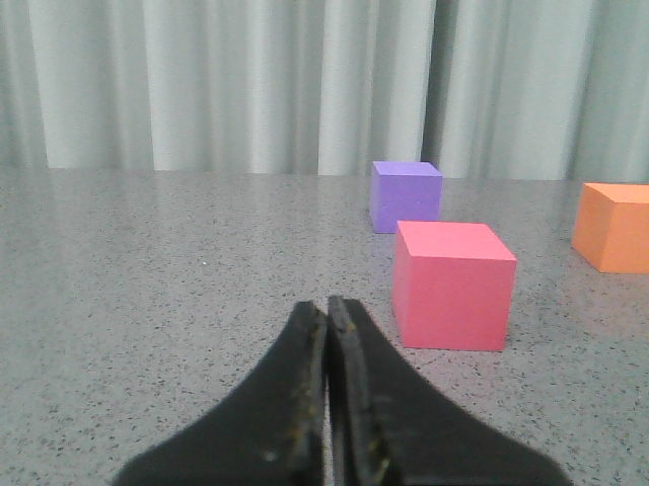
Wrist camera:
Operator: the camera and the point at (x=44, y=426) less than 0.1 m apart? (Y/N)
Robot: N
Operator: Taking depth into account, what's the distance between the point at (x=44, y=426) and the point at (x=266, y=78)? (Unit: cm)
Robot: 52.0 cm
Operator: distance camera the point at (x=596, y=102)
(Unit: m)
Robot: 0.724 m
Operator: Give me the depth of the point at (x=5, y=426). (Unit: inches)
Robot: 9.1 in
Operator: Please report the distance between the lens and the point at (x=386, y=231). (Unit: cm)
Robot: 48.9 cm
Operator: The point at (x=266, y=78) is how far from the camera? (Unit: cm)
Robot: 66.3 cm
